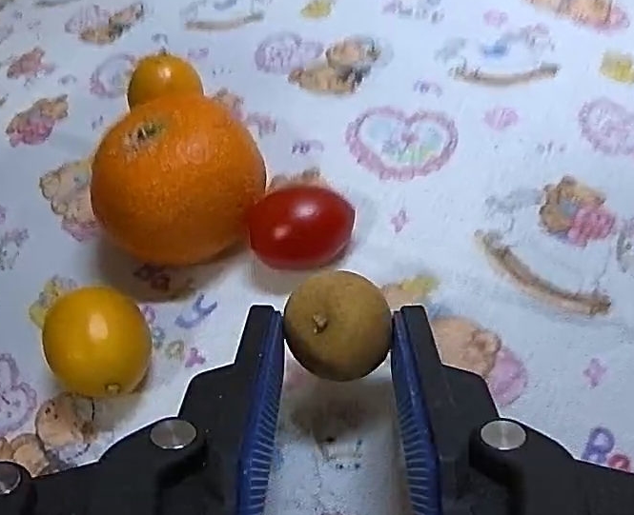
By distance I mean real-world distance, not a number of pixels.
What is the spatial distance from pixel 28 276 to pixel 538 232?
16.1cm

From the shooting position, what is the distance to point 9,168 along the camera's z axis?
215 mm

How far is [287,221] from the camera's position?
0.154 metres

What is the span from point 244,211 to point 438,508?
10.2 centimetres

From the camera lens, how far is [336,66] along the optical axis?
0.218 m

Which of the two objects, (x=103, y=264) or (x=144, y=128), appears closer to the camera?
(x=144, y=128)

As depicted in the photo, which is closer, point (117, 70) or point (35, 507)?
point (35, 507)

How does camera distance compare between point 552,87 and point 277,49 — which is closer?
point 552,87

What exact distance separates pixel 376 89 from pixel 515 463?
0.517 ft

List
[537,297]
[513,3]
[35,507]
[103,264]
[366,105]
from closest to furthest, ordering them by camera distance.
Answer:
[35,507], [537,297], [103,264], [366,105], [513,3]

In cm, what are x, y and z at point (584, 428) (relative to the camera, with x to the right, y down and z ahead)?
(6.2, 4.2, 12.3)

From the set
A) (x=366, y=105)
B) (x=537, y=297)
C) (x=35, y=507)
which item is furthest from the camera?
(x=366, y=105)

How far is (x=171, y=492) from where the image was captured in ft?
0.247

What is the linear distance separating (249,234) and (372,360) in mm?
58

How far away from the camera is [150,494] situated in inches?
2.75

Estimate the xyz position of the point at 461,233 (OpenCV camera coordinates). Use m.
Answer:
(0.041, -0.006, 0.162)

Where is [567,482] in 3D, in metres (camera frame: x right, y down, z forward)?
(0.033, 0.031, 0.070)

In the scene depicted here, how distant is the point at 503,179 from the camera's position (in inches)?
6.72

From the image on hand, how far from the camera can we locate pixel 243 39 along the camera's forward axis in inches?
9.40

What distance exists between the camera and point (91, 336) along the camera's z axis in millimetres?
133

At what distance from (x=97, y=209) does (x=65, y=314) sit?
33mm

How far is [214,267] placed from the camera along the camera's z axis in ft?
0.557

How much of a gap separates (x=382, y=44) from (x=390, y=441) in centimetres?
15.6
